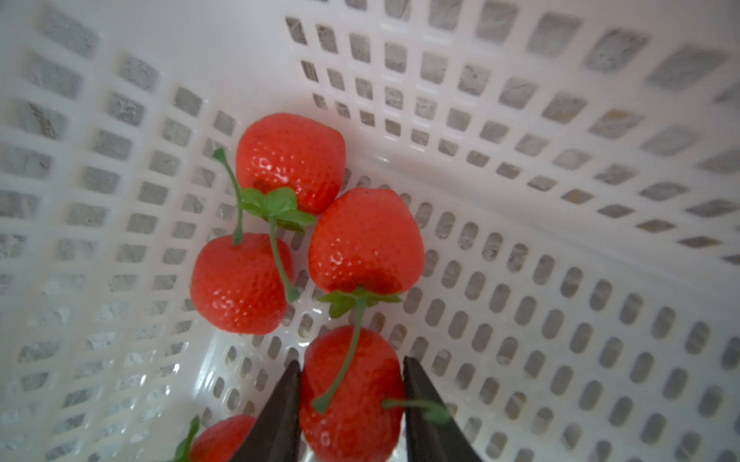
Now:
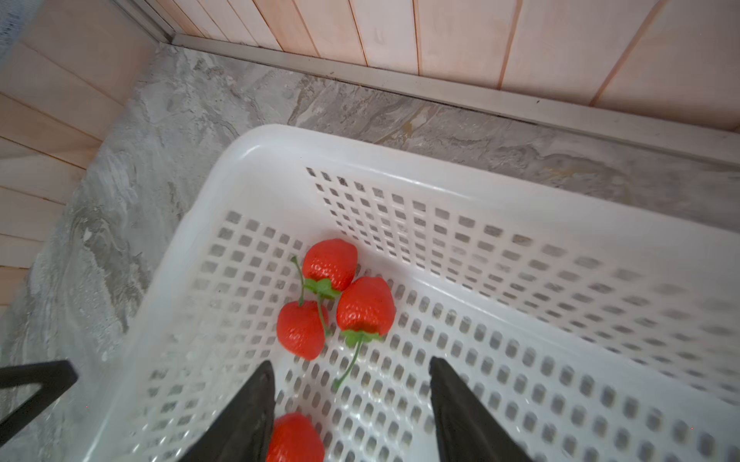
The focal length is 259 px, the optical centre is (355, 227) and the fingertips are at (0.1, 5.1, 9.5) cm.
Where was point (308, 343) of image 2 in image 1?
[257, 312]
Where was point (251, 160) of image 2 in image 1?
out of view
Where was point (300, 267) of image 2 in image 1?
[232, 168]
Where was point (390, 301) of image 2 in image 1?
[412, 234]
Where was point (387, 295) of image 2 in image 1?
[405, 224]
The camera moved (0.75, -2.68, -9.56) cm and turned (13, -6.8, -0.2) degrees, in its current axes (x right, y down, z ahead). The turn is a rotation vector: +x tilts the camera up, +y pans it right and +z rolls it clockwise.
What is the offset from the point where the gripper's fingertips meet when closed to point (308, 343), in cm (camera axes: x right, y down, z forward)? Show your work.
Match in image 1: (257, 312)
Lens distortion: small, but non-square pixels can throw off triangulation
Estimated depth ~ 18.5 cm
Right of the camera ~ -3.3 cm
Down from the camera ~ 7.7 cm
Offset = (right, down, depth) - fingertips = (-3.3, 7.7, 18.5) - (0.1, 5.1, 9.5) = (-3.4, 2.6, 9.0) cm
Is that point where the fingertips would close? no
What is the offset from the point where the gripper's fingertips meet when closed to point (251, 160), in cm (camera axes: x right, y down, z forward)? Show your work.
Match in image 1: out of view, so can't triangulate
Estimated depth ~ 14.3 cm
Right of the camera ~ -5.7 cm
Down from the camera ~ -3.4 cm
Offset = (right, down, depth) - fingertips = (-5.7, -3.4, 14.3) - (0.1, 5.1, 9.5) = (-5.8, -8.5, 4.8) cm
Is that point where the fingertips would close? no
